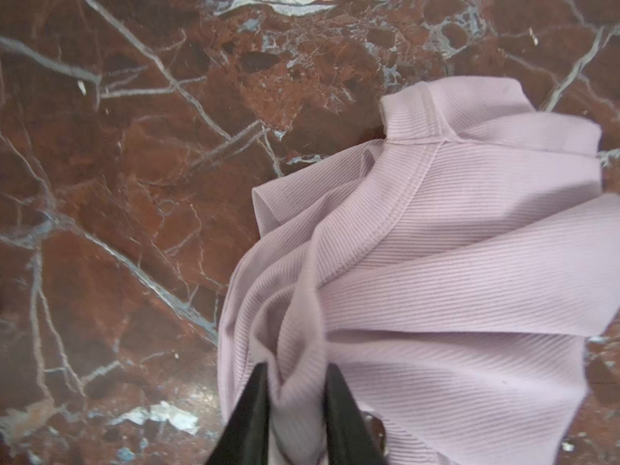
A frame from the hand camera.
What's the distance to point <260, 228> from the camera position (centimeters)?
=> 17.2cm.
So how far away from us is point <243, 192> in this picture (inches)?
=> 7.0in.
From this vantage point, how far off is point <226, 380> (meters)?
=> 0.127m.
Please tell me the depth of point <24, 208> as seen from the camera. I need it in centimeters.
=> 16.6cm.
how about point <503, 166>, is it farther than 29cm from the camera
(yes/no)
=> No.
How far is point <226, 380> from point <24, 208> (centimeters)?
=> 17.5cm.
